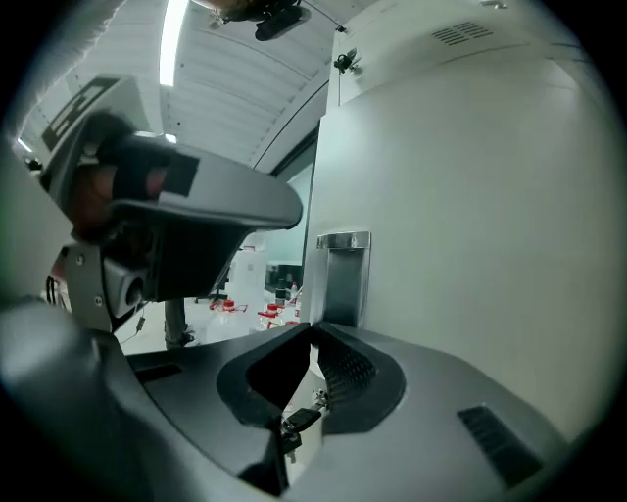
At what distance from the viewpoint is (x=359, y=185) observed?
12.8cm

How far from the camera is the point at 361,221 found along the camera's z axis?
12.2cm

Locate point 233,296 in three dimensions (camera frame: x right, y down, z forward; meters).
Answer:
(-0.720, 0.408, 1.200)

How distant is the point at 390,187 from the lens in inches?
4.40

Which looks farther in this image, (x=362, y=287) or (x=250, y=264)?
(x=250, y=264)

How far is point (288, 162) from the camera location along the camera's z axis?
2305mm

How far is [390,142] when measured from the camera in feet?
0.371

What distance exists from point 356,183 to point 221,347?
159 mm

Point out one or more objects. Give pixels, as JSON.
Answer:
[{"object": "recessed metal handle", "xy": [343, 276]}, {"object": "white door", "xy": [471, 226]}]

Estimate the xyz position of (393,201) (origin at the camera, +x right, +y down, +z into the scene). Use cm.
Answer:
(6.4, -4.0, 11.0)

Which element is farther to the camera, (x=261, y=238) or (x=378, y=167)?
(x=261, y=238)

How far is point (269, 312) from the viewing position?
0.881 m

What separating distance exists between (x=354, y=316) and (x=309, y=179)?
5.773ft

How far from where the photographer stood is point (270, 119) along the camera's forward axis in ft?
5.787

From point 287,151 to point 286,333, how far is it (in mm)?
2688

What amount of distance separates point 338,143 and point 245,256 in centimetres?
128.1

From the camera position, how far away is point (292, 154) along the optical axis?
2141 mm

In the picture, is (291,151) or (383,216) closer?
(383,216)
